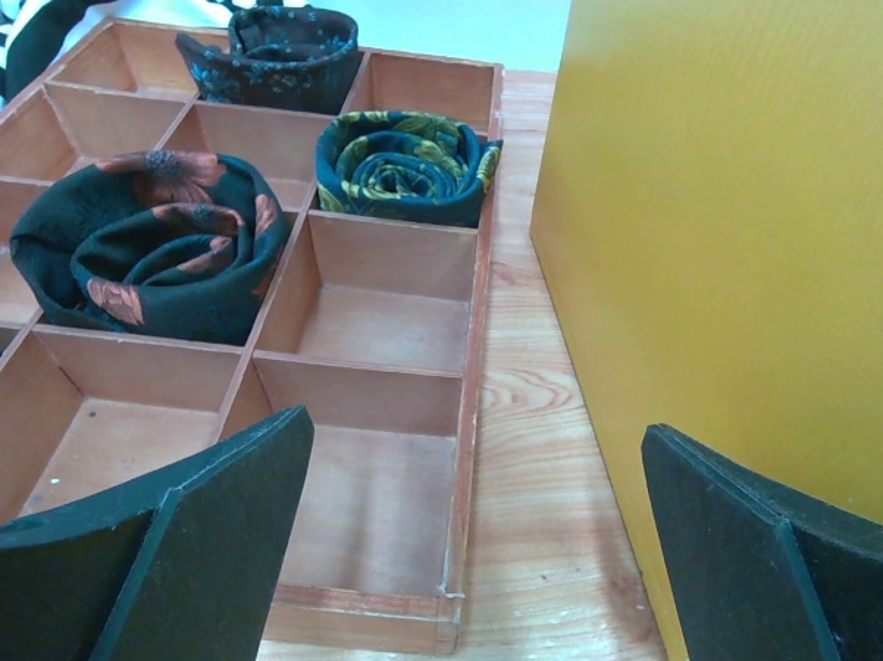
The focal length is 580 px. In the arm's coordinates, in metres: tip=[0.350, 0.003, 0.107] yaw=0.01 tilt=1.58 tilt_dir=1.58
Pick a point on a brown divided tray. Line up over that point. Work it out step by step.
Brown divided tray: pixel (368, 337)
Where the gripper would land: (467, 512)
Offset right in the image ≈ -0.051 m
Offset up in the image ≈ 0.110 m
Image right, in the arm's axes = (cos(yaw), sin(yaw)) = (cos(0.01), sin(0.01)) = (1.000, 0.010)
Image up, in the arm's axes = (-sin(yaw), cos(yaw)) = (-0.010, 1.000)
Move = offset right × image right + offset up × image up = -0.051 × (1.000, 0.010) + 0.110 × (-0.010, 1.000) = (-0.052, 0.109) m
Target = tip + move = (0.350, 0.003) + (-0.052, 0.109) = (0.298, 0.112) m
Distance to move = √((-0.052)² + 0.109²) = 0.121 m
Lined up before moving (within 0.02 m)? 0.121 ≥ 0.02, so no
